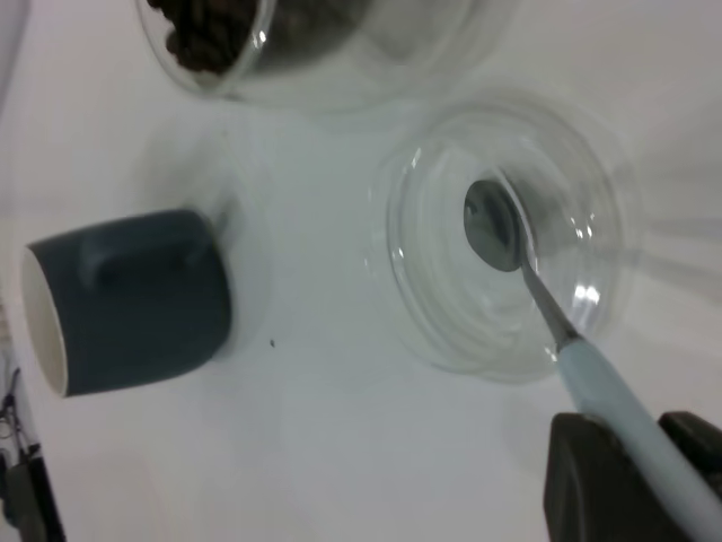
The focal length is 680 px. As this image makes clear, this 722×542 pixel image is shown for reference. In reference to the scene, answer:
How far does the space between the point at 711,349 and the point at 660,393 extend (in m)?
0.020

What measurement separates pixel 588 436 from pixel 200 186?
0.305 metres

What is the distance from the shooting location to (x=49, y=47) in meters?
0.543

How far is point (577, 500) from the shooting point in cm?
9.9

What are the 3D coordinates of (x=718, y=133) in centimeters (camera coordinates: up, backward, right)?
(3.3, -16.1, 8.5)

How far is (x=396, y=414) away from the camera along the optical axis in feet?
0.925

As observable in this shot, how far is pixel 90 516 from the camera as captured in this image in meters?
0.750

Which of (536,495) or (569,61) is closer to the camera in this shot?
(569,61)

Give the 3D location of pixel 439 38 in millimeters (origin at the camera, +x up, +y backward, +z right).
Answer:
(77, -223, 27)

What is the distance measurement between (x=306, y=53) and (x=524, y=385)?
0.406ft

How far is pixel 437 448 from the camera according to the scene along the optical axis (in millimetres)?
266

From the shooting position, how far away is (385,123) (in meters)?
0.251

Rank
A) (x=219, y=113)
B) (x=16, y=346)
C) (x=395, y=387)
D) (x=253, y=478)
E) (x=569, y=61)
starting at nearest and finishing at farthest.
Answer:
1. (x=569, y=61)
2. (x=395, y=387)
3. (x=219, y=113)
4. (x=253, y=478)
5. (x=16, y=346)

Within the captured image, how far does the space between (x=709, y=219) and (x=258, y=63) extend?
4.58 inches

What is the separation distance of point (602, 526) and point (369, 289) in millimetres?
195

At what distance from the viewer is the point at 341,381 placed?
310 mm

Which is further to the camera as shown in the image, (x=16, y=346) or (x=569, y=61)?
(x=16, y=346)

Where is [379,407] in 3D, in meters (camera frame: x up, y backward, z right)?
(-0.055, -0.290, 0.010)

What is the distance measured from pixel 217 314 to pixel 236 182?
7.3 centimetres

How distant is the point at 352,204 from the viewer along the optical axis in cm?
27.7

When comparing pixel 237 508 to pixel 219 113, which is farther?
pixel 237 508

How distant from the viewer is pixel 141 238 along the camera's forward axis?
32.5cm

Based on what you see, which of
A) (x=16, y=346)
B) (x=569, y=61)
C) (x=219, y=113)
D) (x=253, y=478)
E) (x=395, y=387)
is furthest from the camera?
(x=16, y=346)
